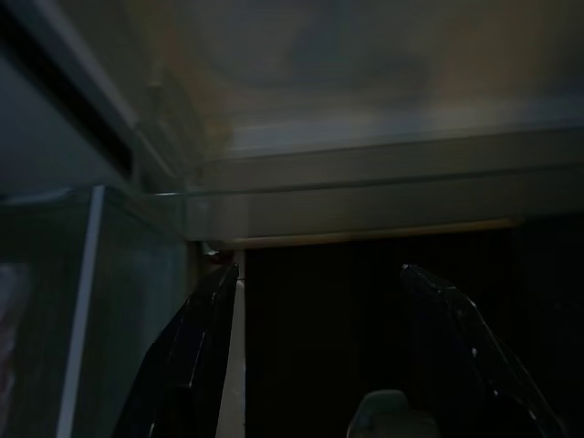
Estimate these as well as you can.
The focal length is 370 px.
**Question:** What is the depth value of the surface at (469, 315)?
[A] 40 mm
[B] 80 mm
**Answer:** B

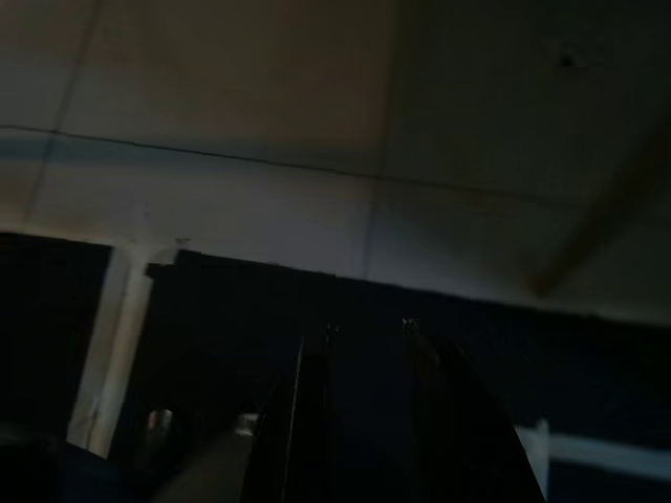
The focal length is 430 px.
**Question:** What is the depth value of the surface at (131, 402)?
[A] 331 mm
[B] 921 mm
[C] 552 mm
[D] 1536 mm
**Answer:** C

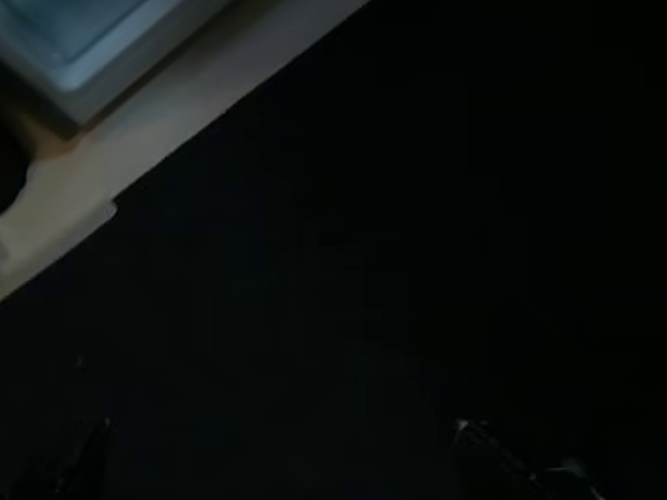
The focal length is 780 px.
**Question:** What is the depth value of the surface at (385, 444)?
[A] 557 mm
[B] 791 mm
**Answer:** A

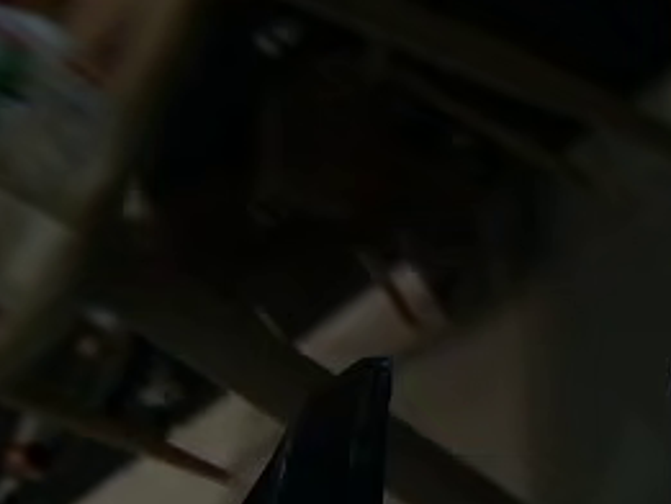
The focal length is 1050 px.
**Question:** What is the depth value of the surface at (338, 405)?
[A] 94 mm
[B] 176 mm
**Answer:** A

